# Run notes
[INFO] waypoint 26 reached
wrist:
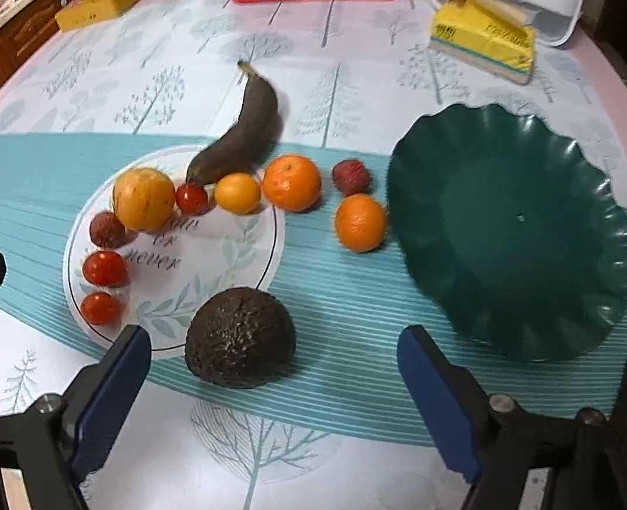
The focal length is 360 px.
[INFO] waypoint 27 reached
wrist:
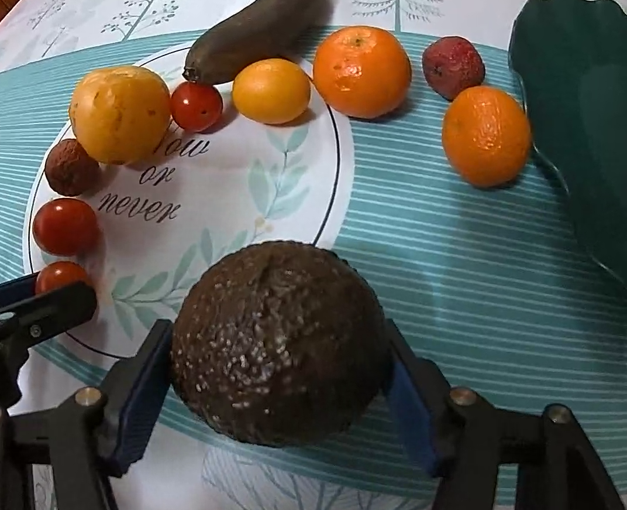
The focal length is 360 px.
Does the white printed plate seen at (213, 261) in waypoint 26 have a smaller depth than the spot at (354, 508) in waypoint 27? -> no
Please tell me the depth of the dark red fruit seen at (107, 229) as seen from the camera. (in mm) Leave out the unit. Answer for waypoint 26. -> 252
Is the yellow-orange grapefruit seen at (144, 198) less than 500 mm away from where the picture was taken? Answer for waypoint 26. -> yes
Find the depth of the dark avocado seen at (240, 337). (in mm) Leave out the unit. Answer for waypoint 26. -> 184
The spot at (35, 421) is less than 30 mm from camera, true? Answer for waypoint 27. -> no
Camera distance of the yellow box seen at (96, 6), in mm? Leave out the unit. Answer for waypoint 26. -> 481
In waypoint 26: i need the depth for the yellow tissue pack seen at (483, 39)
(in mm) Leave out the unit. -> 334
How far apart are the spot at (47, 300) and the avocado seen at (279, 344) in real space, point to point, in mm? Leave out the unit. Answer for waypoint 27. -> 102
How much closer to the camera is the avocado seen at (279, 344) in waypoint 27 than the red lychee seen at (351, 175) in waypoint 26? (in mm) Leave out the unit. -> 183
